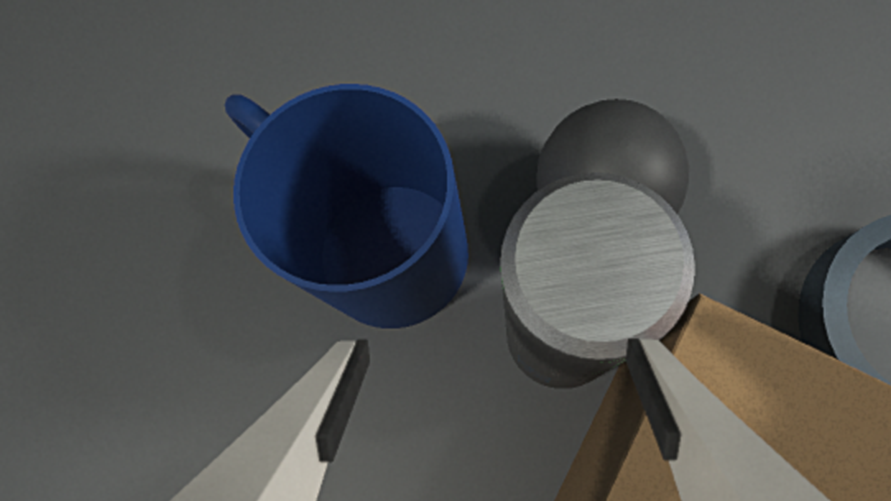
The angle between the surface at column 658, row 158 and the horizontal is 26°.
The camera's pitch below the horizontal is 72°.
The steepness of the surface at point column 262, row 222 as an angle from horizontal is 89°.
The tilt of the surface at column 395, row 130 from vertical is 1°.
